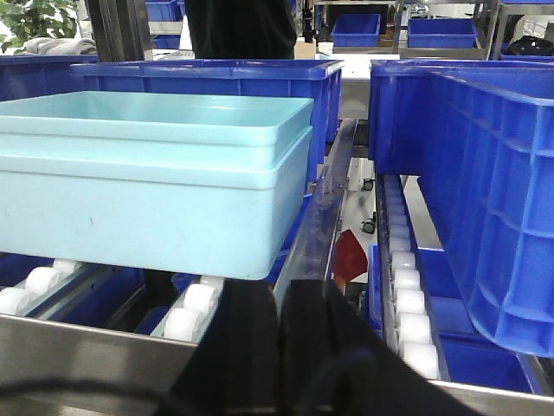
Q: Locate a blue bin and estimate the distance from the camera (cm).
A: (486, 191), 31.7 cm
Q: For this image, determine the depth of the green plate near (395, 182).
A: No green plate visible
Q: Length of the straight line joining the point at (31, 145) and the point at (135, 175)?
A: Around 9.2 cm
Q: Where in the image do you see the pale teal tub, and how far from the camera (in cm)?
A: (156, 178), 33.4 cm
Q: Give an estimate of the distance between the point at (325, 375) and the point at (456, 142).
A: Around 39.0 cm
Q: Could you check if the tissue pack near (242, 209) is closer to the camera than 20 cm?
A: Not visible
